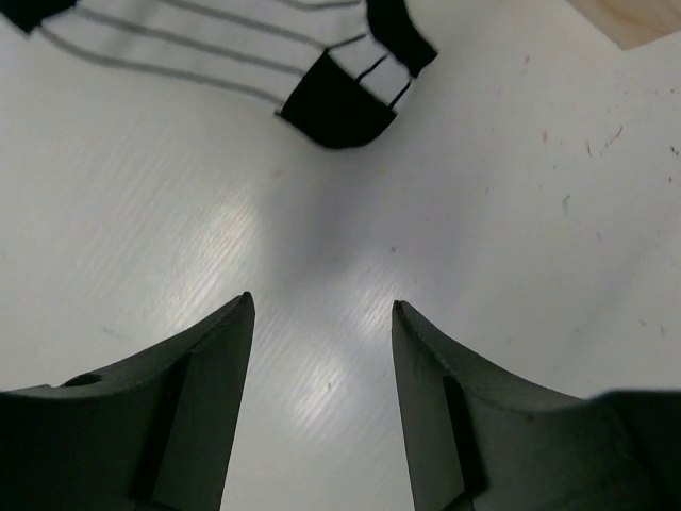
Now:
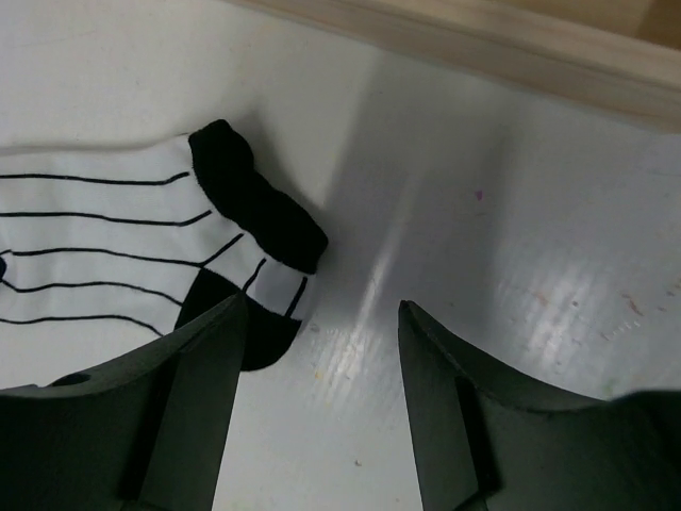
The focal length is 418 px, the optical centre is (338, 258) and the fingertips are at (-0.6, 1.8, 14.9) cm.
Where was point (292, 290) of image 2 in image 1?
[400, 87]
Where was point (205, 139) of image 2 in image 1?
out of view
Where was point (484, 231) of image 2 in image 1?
[524, 84]
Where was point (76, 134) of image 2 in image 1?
out of view
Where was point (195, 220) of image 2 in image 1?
[341, 5]
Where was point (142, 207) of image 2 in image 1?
out of view
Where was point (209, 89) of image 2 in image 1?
out of view
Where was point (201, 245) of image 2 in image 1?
[335, 30]
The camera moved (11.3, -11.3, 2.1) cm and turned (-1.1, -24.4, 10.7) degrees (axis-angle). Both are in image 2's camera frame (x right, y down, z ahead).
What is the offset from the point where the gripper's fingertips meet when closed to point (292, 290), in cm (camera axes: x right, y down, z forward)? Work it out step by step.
In image 1: (400, 87)
Lens distortion: small
With the camera's turn undone = (400, 87) rotated by (1.1, 24.4, -10.7) degrees = (565, 21)
Shift in x = 565 − 292 = 273 px
Pixels from centre = 565 − 338 = 227 px
Depth = (focal length × move right − pixels from centre × move ahead) / shift = (418 × 11.3 − 227 × 2.1) / 273 = (4723.4 − 476.7) / 273 = 4246.7 / 273 = 15.6 cm
Right of the camera = (x − centre x) × depth / focal length = (292 − 338) × 15.6 / 418 = -1.7 cm
Down from the camera = (y − centre y) × depth / focal length = (290 − 258) × 15.6 / 418 = 1.2 cm
Offset = (right, down, depth) − fingertips = (-1.7, 1.2, 15.6) − (-0.6, 1.8, 14.9) = (-1.1, -0.6, 0.7) cm
Would the fingertips close on that exact spot? maybe
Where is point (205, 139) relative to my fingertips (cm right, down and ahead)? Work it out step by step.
In image 1: out of view, so can't triangulate
Depth by eye ≈ 14.7 cm
Right of the camera = (x − centre x) × depth / focal length = (205 − 338) × 14.7 / 418 = -4.7 cm
Down from the camera = (y − centre y) × depth / focal length = (139 − 258) × 14.7 / 418 = -4.2 cm
Offset = (right, down, depth) − fingertips = (-4.7, -4.2, 14.7) − (-0.6, 1.8, 14.9) = (-4.1, -6.0, -0.2) cm
Would the fingertips close on that exact spot? no
